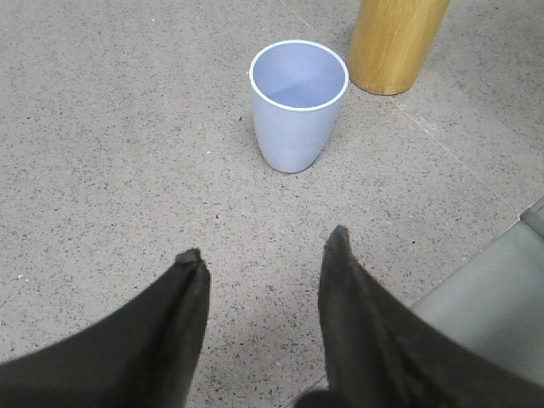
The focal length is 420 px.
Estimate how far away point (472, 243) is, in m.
0.374
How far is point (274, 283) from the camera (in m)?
0.348
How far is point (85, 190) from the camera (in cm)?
38.9
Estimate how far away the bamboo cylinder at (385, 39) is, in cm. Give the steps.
True size ≈ 7.6 cm
Edges: (354, 31), (426, 51)
Size in pixels = √((426 − 354)² + (51 − 31)²) = 75 px
Depth = focal length × true size / size in pixels = 420 × 7.6 / 75 = 42.6 cm
